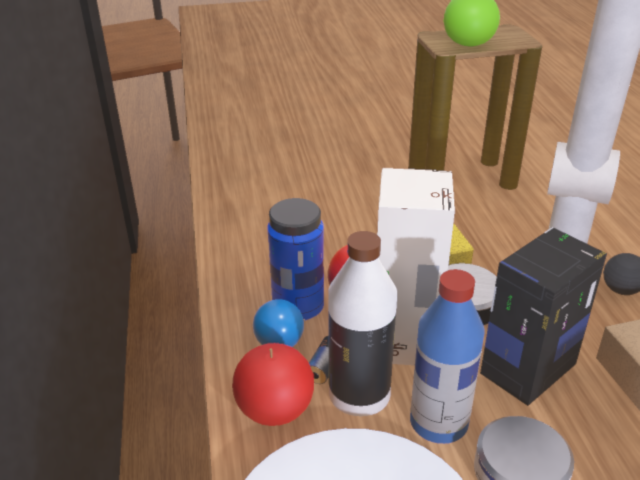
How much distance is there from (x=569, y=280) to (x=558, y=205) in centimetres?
20.2

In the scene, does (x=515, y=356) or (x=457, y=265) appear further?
(x=457, y=265)

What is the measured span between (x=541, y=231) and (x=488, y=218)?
7.4cm

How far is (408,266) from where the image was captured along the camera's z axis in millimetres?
695

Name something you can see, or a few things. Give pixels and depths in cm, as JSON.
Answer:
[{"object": "bottle", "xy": [447, 361], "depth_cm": 62.3}, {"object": "box", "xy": [540, 313], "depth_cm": 65.9}]

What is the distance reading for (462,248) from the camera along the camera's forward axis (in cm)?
88.0

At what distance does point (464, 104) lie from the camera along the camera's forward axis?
1.311m

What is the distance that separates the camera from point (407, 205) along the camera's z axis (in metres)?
0.658

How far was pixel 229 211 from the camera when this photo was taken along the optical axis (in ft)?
3.365

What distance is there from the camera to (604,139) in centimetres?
75.2

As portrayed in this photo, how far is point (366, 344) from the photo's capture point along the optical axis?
65.8cm

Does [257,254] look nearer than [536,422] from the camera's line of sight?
No

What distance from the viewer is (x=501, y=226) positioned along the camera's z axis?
38.87 inches

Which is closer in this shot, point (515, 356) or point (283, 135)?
point (515, 356)

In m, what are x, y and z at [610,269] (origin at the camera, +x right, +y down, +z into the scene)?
(0.347, 0.035, 0.847)

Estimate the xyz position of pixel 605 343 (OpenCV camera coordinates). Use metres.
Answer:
(0.304, 0.110, 0.756)

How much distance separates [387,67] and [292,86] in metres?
0.213

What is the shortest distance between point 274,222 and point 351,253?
0.157 m
